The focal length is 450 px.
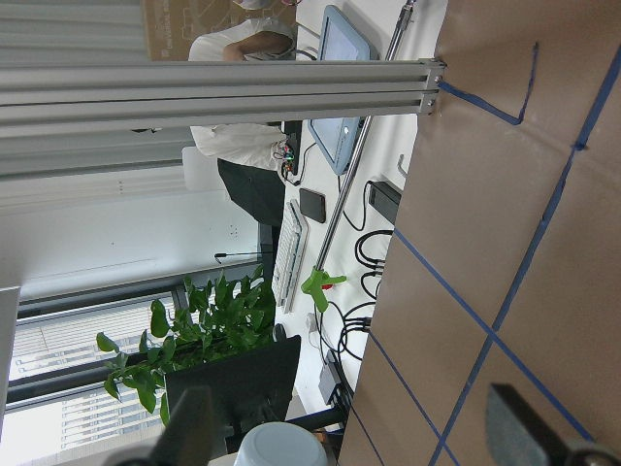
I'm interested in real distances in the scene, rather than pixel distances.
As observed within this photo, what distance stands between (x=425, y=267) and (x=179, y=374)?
1.928ft

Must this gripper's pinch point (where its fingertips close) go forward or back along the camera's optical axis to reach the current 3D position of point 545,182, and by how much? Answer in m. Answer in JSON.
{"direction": "forward", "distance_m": 0.300}

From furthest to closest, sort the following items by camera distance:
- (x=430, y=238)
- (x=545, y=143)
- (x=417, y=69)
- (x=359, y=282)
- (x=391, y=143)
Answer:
(x=359, y=282), (x=391, y=143), (x=430, y=238), (x=417, y=69), (x=545, y=143)

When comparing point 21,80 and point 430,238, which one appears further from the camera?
point 430,238

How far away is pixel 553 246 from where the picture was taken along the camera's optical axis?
463mm

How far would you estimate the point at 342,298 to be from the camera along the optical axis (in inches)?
44.84

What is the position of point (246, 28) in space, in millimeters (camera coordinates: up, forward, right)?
(661, 1458, -212)

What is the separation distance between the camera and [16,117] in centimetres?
41.2

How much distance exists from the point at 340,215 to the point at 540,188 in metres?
0.507

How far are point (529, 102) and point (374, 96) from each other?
0.173 metres

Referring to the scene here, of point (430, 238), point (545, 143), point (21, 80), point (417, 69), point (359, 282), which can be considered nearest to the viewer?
point (21, 80)

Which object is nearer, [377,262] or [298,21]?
[377,262]

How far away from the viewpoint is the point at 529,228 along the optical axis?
488 millimetres

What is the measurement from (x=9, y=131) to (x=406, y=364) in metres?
0.647

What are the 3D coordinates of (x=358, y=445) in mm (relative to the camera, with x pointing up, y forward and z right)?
(-473, 1005, 102)

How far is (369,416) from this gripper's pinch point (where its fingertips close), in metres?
0.846

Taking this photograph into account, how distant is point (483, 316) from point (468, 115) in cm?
25.2

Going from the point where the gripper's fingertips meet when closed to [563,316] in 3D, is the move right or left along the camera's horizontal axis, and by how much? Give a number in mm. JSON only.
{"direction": "right", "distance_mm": 247}

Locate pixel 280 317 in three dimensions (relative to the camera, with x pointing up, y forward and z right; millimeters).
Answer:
(-317, 1685, -118)

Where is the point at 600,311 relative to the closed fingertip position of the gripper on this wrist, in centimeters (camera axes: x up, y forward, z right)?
(-1.6, 26.6, 26.1)

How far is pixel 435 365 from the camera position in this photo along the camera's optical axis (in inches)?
27.13

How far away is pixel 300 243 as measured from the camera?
4.367ft

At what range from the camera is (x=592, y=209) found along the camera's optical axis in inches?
16.45

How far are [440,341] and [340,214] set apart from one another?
0.362 m

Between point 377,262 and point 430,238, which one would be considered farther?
point 377,262

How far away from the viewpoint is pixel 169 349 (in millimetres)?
2886

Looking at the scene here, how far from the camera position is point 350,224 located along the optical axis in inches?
40.47
